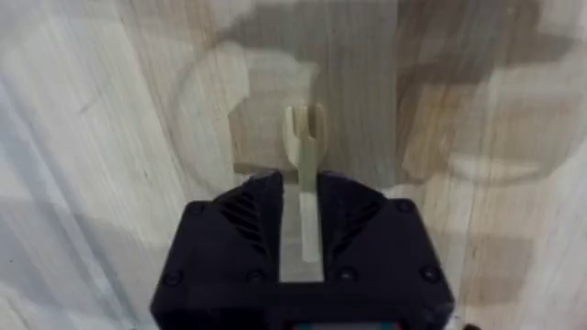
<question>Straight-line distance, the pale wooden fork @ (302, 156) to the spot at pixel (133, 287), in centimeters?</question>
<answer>18.5 cm</answer>
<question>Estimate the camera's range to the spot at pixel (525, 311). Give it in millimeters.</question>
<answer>240 mm</answer>
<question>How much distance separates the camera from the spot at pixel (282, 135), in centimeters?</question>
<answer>19.8 cm</answer>
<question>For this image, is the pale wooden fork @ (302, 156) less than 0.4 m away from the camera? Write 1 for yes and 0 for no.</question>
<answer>1</answer>
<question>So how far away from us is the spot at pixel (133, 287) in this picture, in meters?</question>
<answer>0.272 m</answer>
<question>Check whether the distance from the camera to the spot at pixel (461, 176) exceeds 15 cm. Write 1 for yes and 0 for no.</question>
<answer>1</answer>
